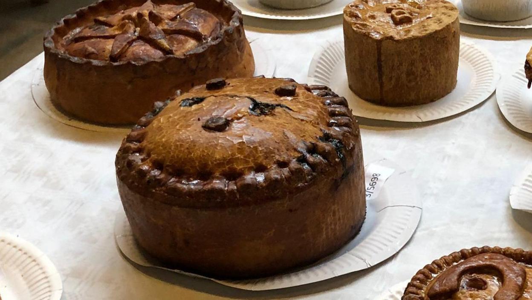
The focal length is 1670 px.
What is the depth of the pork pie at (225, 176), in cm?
145.9
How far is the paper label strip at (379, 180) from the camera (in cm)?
155.9
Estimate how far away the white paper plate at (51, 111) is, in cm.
174.5
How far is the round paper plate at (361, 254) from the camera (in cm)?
149.4
